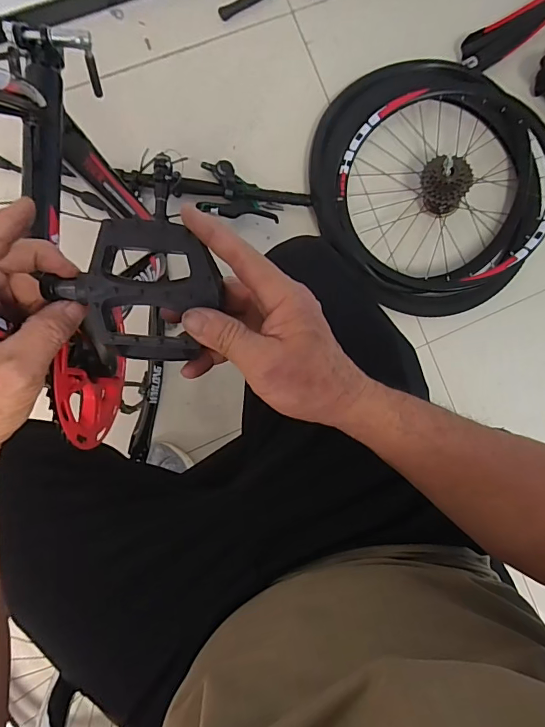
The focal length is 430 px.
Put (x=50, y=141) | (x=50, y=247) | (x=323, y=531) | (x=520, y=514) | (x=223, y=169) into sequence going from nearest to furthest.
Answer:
(x=520, y=514), (x=50, y=247), (x=323, y=531), (x=50, y=141), (x=223, y=169)

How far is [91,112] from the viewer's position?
0.959 m

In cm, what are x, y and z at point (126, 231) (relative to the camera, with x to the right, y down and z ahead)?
(-9.3, -8.4, 29.7)

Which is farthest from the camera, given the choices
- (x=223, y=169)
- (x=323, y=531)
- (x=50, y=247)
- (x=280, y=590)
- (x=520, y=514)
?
(x=223, y=169)

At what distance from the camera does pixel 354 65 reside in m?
0.986

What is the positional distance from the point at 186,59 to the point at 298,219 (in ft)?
1.315

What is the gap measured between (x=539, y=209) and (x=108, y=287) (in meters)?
0.972

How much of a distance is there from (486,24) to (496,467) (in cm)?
111.3

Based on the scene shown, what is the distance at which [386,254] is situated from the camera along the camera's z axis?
3.155 ft

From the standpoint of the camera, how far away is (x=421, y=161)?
0.965m

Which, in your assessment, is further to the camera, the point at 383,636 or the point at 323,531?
the point at 323,531

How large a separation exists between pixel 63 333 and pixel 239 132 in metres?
0.834

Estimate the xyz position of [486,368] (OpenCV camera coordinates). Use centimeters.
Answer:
(52.7, 1.5, 101.2)

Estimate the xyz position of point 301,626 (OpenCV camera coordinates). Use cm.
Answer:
(2.2, 18.7, 29.1)

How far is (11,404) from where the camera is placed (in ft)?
0.920

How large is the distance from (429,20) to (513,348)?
76.3 centimetres

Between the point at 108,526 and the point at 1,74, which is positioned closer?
the point at 1,74

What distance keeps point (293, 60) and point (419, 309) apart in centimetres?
60.6

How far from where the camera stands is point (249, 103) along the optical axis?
978mm

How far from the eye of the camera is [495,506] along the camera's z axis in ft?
0.889

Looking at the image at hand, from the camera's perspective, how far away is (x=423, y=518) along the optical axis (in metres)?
0.361

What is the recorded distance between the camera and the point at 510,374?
3.318 feet

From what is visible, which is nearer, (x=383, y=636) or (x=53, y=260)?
(x=383, y=636)
